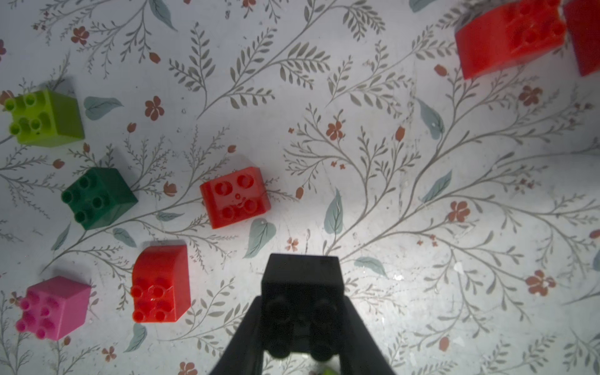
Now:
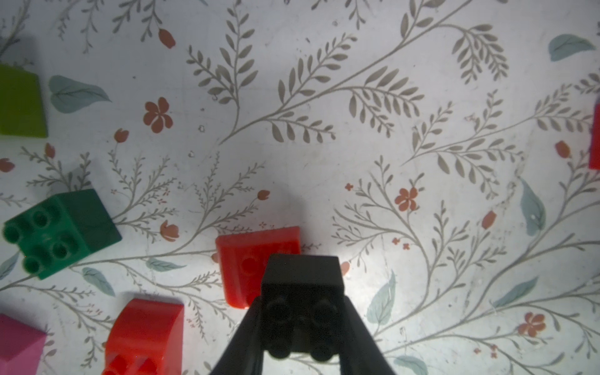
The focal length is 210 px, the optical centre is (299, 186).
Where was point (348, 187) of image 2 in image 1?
[290, 130]
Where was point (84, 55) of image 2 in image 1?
[104, 80]
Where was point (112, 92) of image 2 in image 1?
[123, 99]
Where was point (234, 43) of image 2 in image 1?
[197, 50]
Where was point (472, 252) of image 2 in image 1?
[394, 161]
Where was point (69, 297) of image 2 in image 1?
[104, 253]
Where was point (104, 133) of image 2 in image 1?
[120, 128]
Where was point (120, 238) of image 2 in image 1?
[136, 201]
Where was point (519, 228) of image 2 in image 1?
[425, 135]
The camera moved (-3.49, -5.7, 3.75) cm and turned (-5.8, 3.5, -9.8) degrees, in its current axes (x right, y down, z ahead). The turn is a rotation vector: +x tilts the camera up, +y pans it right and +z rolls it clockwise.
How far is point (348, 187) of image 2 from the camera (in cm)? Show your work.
In image 1: (290, 130)
Lens distortion: small
Corrected for the turn = (290, 130) rotated by (5.8, -3.5, 9.8) degrees = (289, 105)
Disparity in y = 105 − 187 = -82 px
Pixels from centre = 105 − 186 = -81 px
Depth = (focal length × move down − pixels from centre × move ahead) / disparity = (210 × (-5.7) − (-81) × 3.75) / (-82) = (-1197 − (-303.75)) / (-82) = -893.25 / (-82) = 10.9 cm
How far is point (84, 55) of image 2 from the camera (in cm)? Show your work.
In image 1: (104, 80)
Lens distortion: small, but non-square pixels can throw off triangulation
Depth ≈ 10.9 cm
